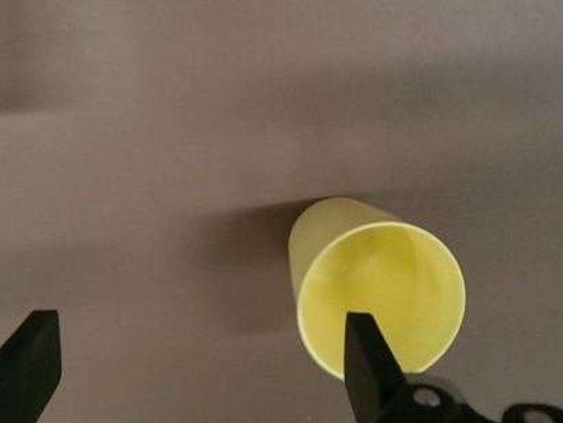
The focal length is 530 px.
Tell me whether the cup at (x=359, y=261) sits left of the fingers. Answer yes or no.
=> no
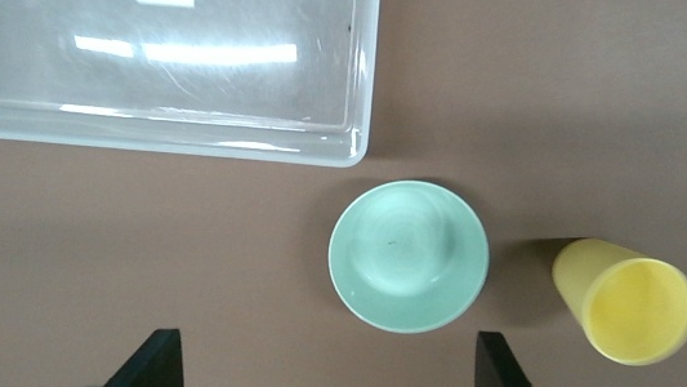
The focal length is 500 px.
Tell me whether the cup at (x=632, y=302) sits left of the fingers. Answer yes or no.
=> no
